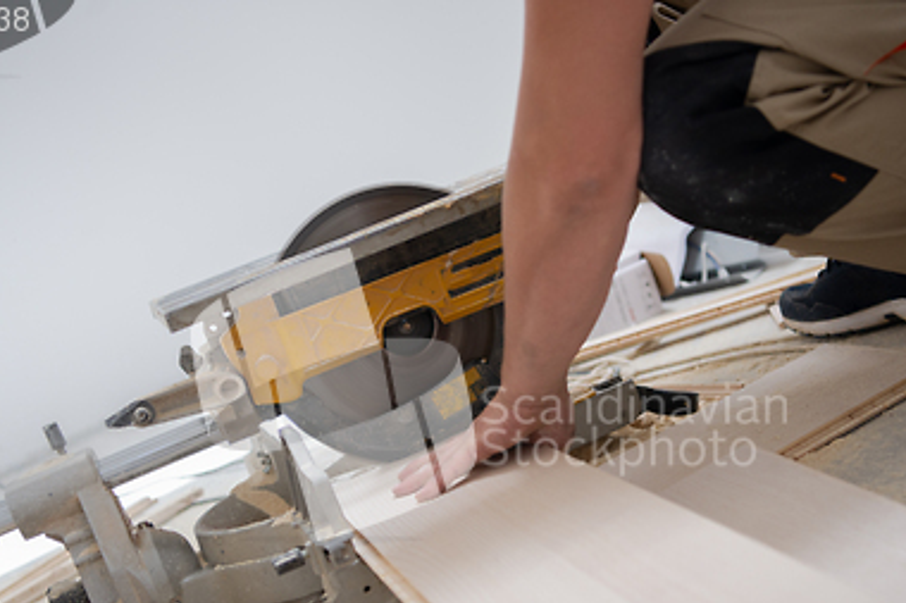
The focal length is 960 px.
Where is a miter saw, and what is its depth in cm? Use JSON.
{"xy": [292, 389], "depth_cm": 94.5}
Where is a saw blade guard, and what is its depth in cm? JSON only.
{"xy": [363, 334], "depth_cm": 95.5}
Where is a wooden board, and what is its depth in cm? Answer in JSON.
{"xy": [780, 413], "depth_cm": 87.7}
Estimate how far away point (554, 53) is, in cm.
62.7
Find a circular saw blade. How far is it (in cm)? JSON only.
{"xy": [406, 358], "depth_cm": 103.8}
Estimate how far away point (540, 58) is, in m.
0.63
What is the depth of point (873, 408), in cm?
86.2
